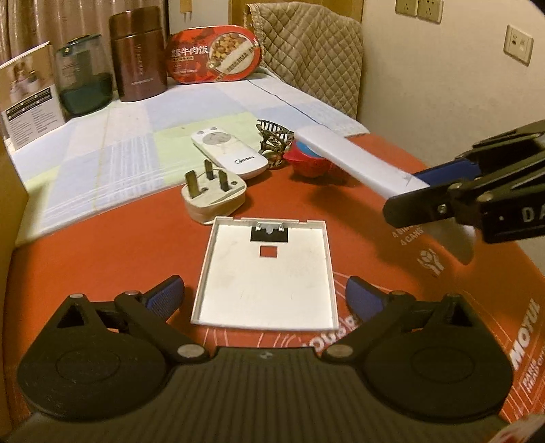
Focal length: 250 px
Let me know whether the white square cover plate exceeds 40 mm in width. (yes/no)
yes
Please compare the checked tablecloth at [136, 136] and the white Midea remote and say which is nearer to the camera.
the white Midea remote
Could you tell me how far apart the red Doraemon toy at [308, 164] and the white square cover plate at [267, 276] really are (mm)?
112 mm
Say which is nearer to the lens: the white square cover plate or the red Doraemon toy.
the white square cover plate
